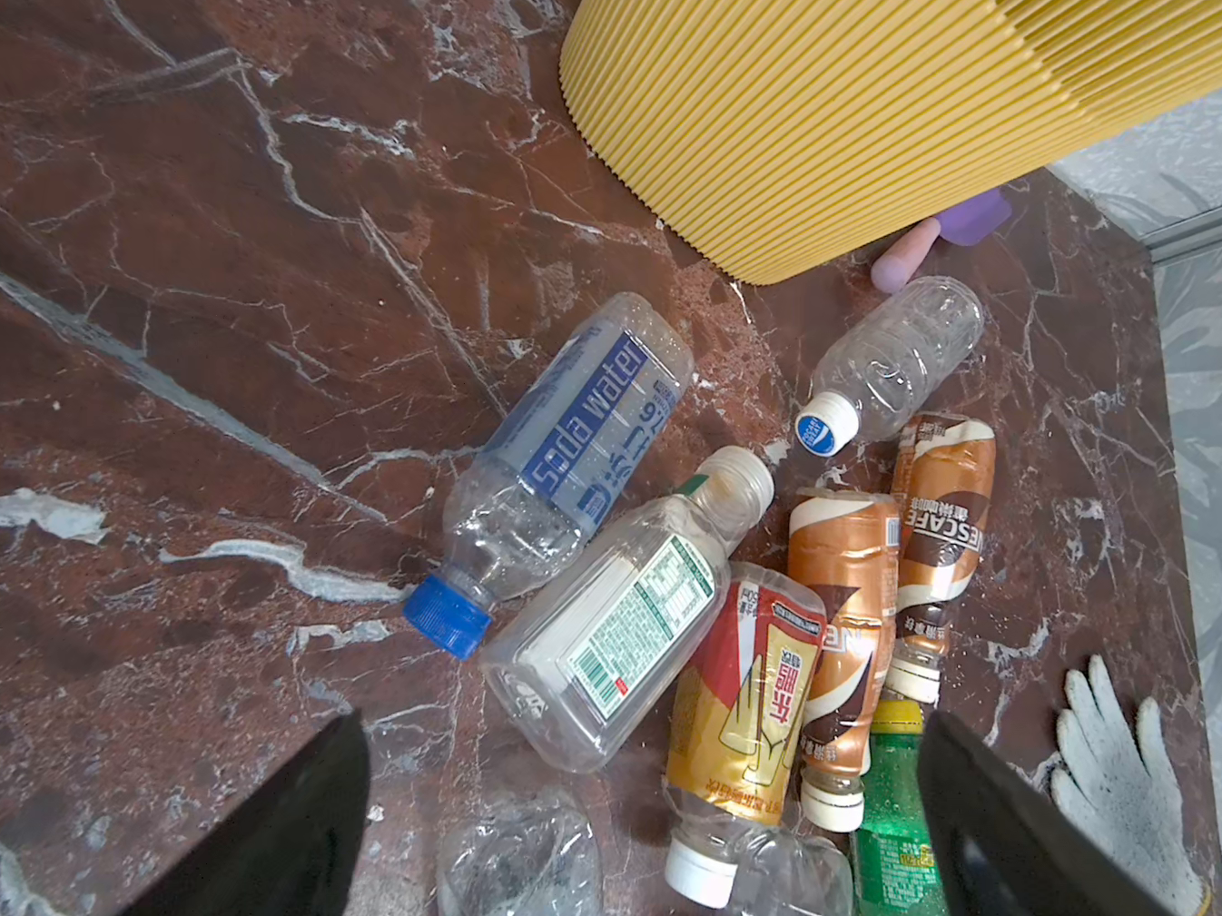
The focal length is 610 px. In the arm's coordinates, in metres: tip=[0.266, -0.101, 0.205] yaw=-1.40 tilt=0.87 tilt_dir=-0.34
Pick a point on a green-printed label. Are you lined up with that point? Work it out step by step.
Green-printed label: at (896, 861)
Spot straight below the gripper: (400, 646)
Error right in the picture ≈ 0.251 m
Error up in the picture ≈ -0.110 m
Picture right, in the arm's axes = (cos(yaw), sin(yaw)) = (cos(-1.40), sin(-1.40)) = (0.170, -0.985)
Picture up, in the arm's axes = (-sin(yaw), cos(yaw)) = (0.985, 0.170)
Move = error right × picture right + error up × picture up = 0.251 × (0.170, -0.985) + (-0.110) × (0.985, 0.170) = (-0.066, -0.266) m
Goal = tip + move = (0.266, -0.101) + (-0.066, -0.266) = (0.200, -0.367) m
Length of the move = √((-0.066)² + (-0.266)²) = 0.274 m
Lined up (within 0.02 m)? 0.274 ≥ 0.02, so no
